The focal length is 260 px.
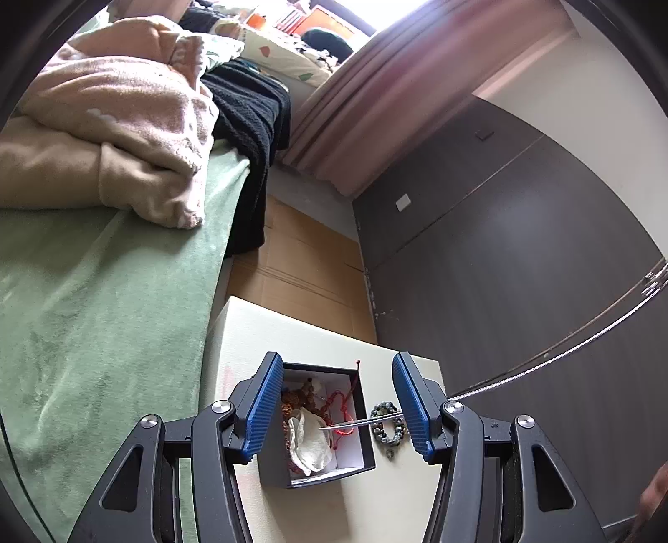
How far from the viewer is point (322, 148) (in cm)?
133.8

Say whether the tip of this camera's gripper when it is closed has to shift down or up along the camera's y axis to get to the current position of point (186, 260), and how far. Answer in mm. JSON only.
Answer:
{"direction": "up", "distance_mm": 70}

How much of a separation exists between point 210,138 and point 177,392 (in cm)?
41.3

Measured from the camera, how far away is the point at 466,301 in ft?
2.77

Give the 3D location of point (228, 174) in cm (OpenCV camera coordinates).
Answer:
(-19.0, -20.6, 39.4)

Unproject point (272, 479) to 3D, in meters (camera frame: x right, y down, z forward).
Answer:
(-0.055, 0.162, 0.173)

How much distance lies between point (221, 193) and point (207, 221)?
0.233 ft

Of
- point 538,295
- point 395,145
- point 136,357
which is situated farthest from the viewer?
point 395,145

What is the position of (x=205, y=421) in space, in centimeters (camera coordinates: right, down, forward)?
(-4.2, 4.2, 6.7)

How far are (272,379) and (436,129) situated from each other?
5.373 ft

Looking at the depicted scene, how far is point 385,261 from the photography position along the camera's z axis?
1.27 metres

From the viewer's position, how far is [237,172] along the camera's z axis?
41.4 cm

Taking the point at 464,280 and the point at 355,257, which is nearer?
the point at 464,280

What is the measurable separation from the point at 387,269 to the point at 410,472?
1.02 m

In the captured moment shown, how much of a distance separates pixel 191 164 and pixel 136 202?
8.9 cm

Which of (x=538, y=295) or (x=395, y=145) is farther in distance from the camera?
(x=395, y=145)

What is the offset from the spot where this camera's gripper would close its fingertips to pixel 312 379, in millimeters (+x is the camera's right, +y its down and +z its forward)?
(-24, 59, 128)

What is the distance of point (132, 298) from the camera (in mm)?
196

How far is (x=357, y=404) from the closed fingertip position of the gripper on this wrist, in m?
0.15

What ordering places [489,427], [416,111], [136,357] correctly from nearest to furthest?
[489,427], [136,357], [416,111]

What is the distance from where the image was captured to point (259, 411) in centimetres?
8.0

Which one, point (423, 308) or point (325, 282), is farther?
point (325, 282)

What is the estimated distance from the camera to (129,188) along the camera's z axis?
0.20 metres

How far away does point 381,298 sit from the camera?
47.55 inches

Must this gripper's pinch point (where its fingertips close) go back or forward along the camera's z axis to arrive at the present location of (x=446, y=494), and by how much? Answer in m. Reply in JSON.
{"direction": "back", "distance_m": 0.088}

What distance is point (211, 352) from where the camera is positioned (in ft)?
0.83

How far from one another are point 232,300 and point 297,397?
132 mm
